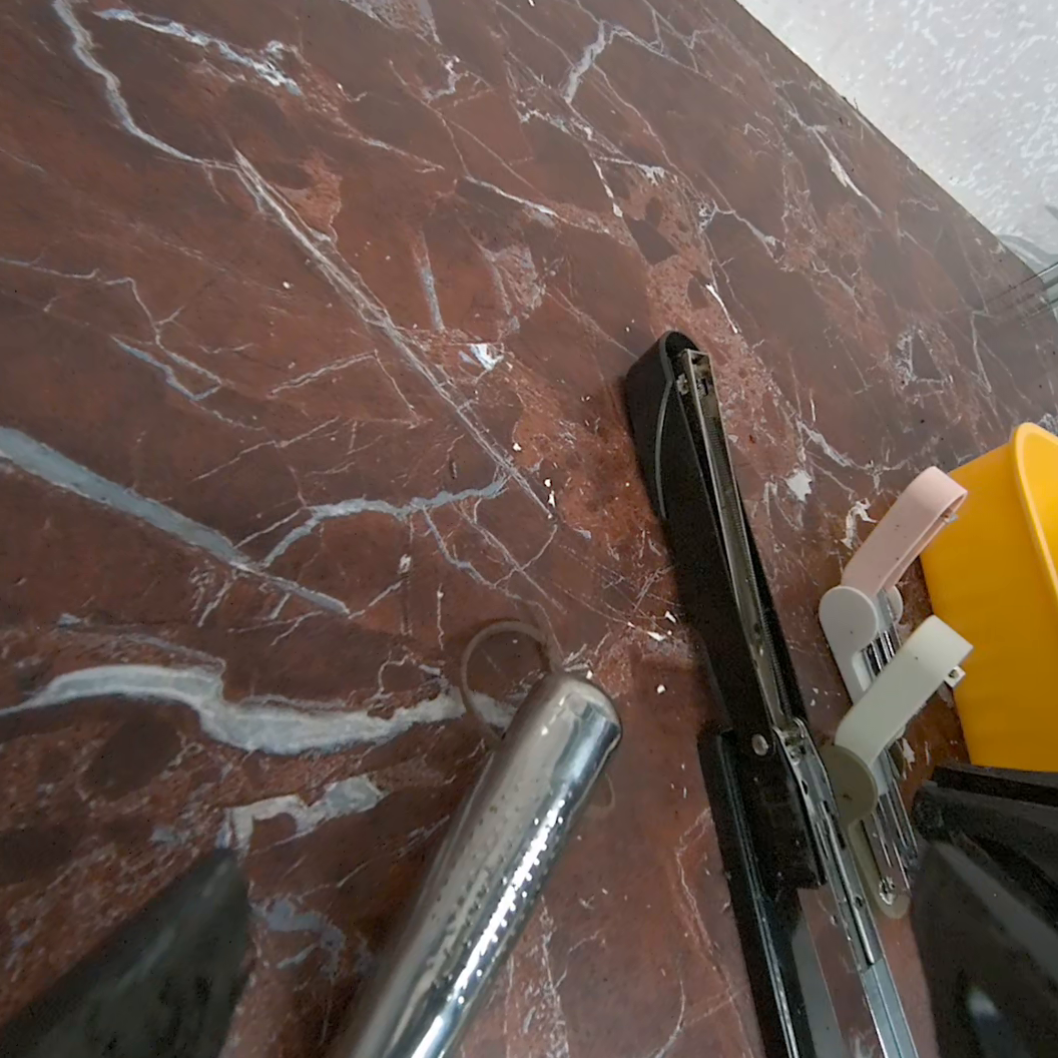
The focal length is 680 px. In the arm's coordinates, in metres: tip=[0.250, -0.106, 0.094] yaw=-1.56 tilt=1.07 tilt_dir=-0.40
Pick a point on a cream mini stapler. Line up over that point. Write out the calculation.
Cream mini stapler: at (906, 679)
Spot straight below the gripper: (348, 886)
Error right in the image ≈ 0.164 m
Error up in the image ≈ 0.056 m
Image right, in the arm's axes = (cos(yaw), sin(yaw)) = (cos(-1.56), sin(-1.56)) = (0.011, -1.000)
Image up, in the arm's axes = (-sin(yaw), cos(yaw)) = (1.000, 0.011)
Move = error right * image right + error up * image up = 0.164 * (0.011, -1.000) + 0.056 * (1.000, 0.011) = (0.058, -0.163) m
Target = tip + move = (0.250, -0.106) + (0.058, -0.163) = (0.308, -0.269) m
Length of the move = sqrt(0.058^2 + (-0.163)^2) = 0.173 m
Lined up to begin with (within 0.02 m)? 0.173 >= 0.02, so no
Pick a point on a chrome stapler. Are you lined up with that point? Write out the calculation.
Chrome stapler: at (734, 582)
Spot straight below the gripper: (348, 886)
Error right in the image ≈ 0.114 m
Error up in the image ≈ 0.087 m
Image right, in the arm's axes = (cos(yaw), sin(yaw)) = (cos(-1.56), sin(-1.56)) = (0.011, -1.000)
Image up, in the arm's axes = (-sin(yaw), cos(yaw)) = (1.000, 0.011)
Move = error right * image right + error up * image up = 0.114 * (0.011, -1.000) + 0.087 * (1.000, 0.011) = (0.088, -0.113) m
Target = tip + move = (0.250, -0.106) + (0.088, -0.113) = (0.338, -0.219) m
Length of the move = sqrt(0.088^2 + (-0.113)^2) = 0.143 m
Lined up (within 0.02 m)? 0.143 >= 0.02, so no
